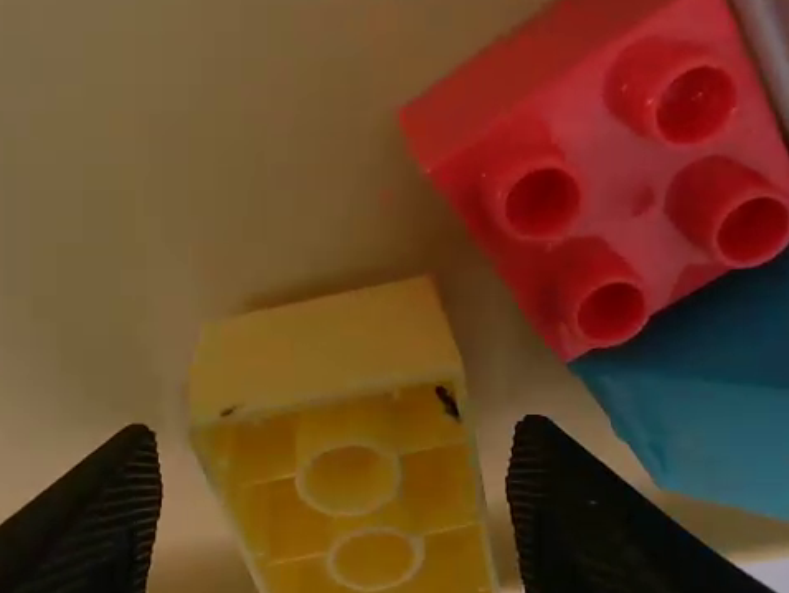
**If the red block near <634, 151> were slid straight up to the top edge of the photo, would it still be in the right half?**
Yes.

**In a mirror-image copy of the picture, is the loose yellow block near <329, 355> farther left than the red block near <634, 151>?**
No.

